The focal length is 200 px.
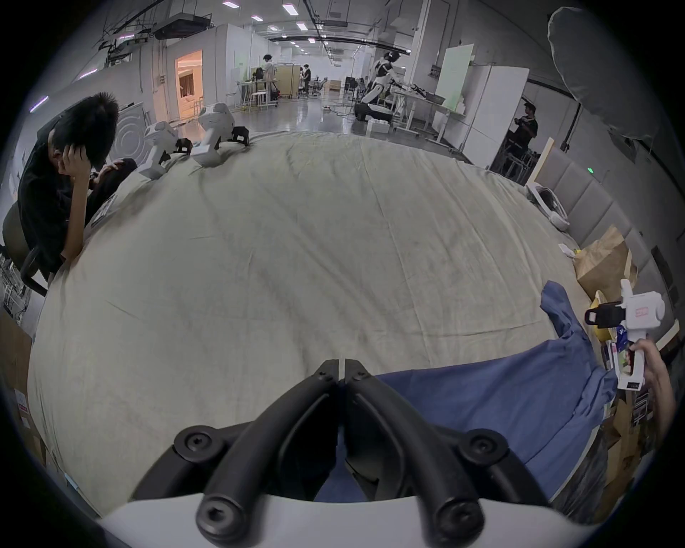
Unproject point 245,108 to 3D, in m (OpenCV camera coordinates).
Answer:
(-2.367, -4.068, 3.454)

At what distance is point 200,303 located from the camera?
0.680 feet

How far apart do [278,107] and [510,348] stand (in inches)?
216.37

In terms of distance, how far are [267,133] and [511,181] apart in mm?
1230

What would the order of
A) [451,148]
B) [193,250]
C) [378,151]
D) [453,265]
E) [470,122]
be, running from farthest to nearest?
[451,148]
[470,122]
[378,151]
[453,265]
[193,250]

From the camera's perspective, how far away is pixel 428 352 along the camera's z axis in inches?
8.28

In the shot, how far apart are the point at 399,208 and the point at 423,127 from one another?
179.70 inches

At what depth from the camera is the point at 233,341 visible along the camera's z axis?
18.9 cm

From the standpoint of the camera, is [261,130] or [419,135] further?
[419,135]

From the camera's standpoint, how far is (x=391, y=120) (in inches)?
114.57

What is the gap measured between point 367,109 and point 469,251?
3.80 meters

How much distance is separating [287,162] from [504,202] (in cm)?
73.9

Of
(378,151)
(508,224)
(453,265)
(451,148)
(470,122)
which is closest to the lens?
(453,265)

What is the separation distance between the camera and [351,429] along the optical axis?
0.08 metres

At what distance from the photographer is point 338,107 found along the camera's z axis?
365.2 cm

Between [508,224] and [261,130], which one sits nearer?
[508,224]

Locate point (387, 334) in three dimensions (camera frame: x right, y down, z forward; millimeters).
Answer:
(51, 67, 219)

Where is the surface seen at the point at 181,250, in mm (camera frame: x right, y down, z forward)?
(-252, -38, 250)

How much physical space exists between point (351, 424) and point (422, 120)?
5.57m

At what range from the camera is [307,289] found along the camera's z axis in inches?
9.52

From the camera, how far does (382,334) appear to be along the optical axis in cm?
21.8

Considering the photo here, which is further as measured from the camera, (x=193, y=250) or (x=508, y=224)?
(x=508, y=224)

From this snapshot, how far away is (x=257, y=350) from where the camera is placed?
0.619ft
